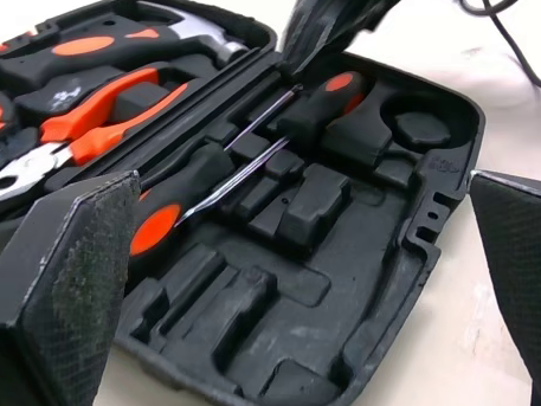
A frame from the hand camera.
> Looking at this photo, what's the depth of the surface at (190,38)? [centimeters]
Approx. 31.7cm.
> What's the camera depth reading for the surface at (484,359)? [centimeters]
Approx. 21.3cm.
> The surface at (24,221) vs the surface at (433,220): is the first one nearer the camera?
Yes.
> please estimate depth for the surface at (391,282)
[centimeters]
Approx. 20.0cm.
